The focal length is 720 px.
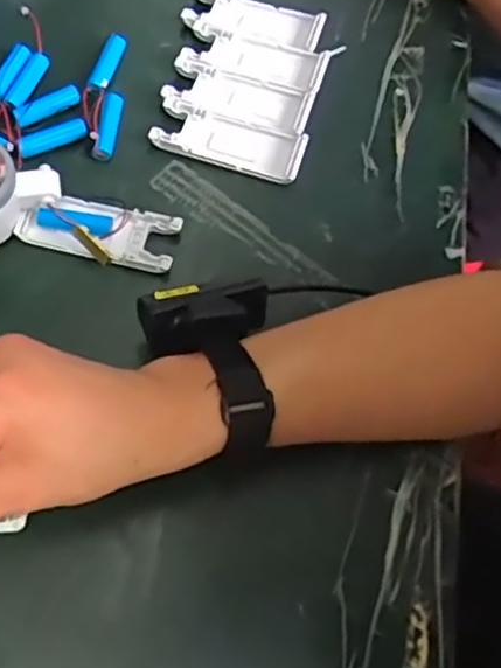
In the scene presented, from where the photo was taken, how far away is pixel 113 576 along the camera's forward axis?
402 millimetres

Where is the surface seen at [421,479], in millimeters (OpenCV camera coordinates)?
(92, 79, 437)

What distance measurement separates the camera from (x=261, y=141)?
50.8cm

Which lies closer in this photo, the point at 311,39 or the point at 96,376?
the point at 96,376

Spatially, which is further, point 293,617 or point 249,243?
point 249,243

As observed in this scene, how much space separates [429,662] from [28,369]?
25.3 centimetres

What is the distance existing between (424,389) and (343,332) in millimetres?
49

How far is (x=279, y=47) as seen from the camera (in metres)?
0.542

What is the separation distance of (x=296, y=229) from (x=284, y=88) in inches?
4.60

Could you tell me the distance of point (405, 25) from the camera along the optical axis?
1.874 feet

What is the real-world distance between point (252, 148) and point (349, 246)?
9.7cm

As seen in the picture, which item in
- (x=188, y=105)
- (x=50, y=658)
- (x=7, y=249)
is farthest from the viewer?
(x=188, y=105)

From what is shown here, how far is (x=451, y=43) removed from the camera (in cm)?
56.9

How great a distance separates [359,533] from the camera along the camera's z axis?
0.422 metres

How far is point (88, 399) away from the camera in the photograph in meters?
0.321

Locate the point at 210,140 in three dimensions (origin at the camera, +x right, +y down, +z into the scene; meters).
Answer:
(-0.028, -0.138, 0.505)

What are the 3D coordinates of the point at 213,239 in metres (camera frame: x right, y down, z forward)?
(-0.026, -0.064, 0.479)

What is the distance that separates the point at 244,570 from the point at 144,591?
55mm

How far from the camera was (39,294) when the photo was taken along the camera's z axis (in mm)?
457

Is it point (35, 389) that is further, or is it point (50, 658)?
point (50, 658)

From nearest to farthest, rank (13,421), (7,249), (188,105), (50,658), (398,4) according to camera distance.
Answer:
(13,421) → (50,658) → (7,249) → (188,105) → (398,4)

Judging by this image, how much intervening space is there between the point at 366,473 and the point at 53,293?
0.218 meters

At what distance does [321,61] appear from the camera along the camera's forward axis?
53.3 centimetres
